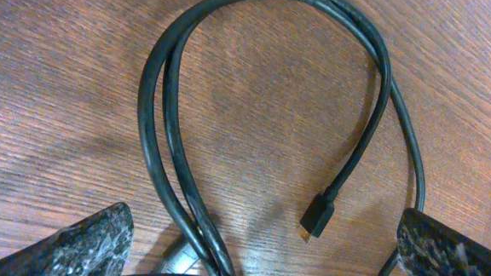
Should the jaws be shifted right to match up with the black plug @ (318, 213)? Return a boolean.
True
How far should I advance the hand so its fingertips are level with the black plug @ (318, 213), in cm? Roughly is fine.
5 centimeters.
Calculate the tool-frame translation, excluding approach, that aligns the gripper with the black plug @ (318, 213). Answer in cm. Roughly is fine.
3 centimeters right and 5 centimeters down.
